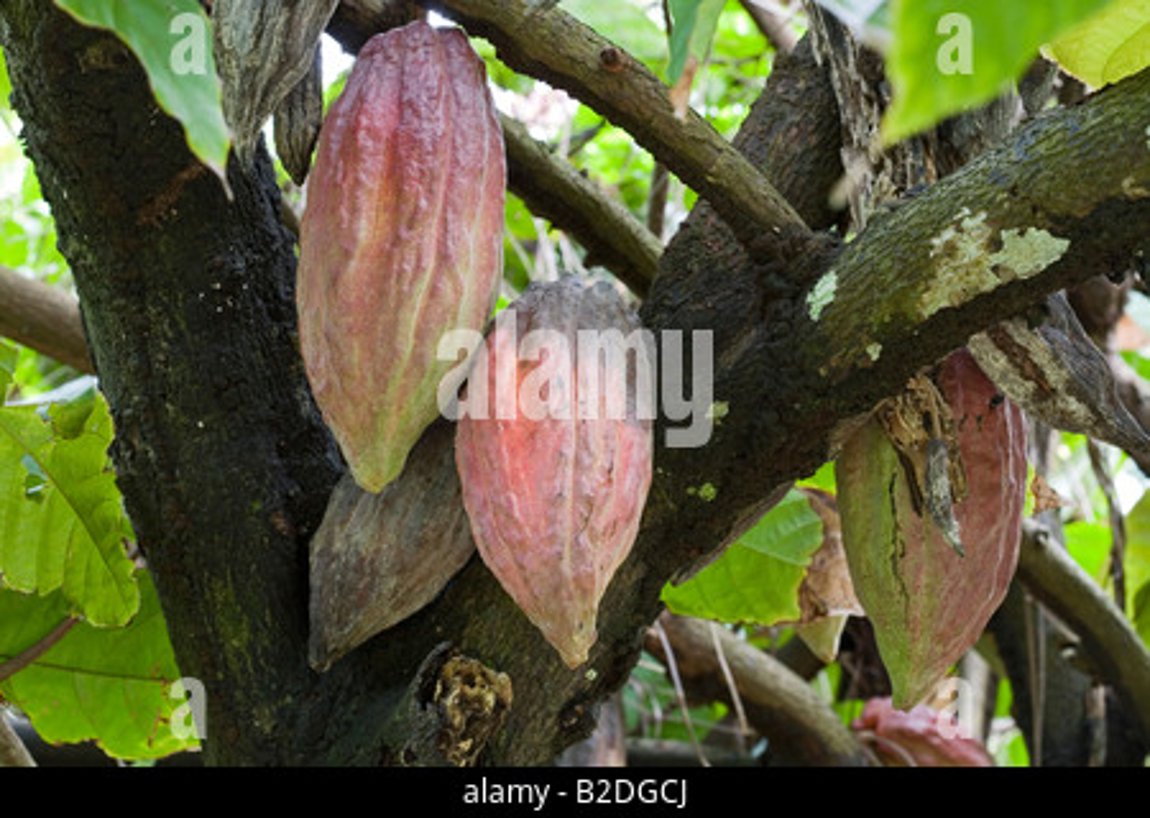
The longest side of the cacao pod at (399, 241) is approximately 7 inches.
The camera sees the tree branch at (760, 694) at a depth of 55 inches.
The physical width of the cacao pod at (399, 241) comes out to 3 inches.
